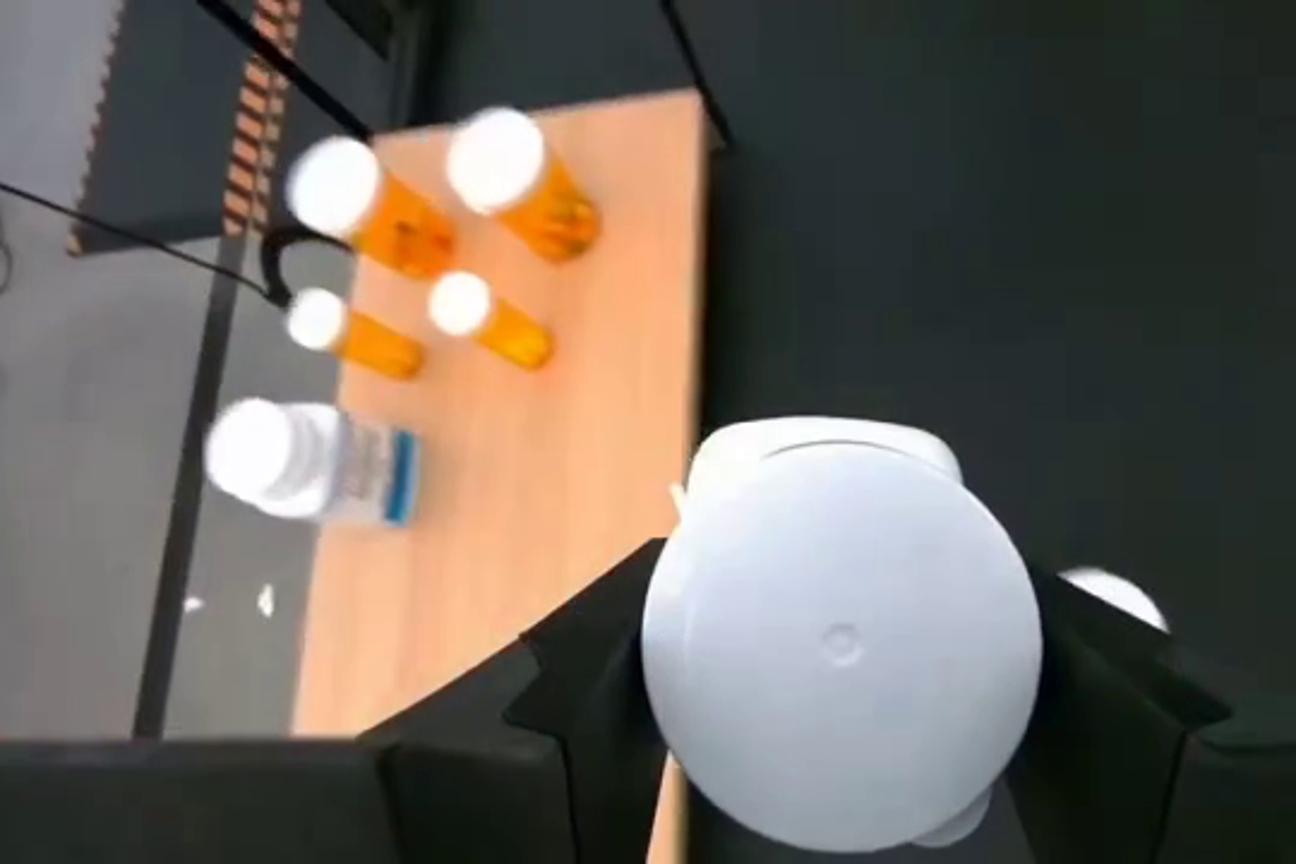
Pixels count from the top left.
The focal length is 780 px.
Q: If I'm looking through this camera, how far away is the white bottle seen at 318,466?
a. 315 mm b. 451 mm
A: a.
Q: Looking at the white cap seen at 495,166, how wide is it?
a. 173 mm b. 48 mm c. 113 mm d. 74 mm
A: b.
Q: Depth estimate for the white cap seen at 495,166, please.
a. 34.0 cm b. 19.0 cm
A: a.
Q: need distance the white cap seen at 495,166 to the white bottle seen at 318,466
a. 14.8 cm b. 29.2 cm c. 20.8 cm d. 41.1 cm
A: a.
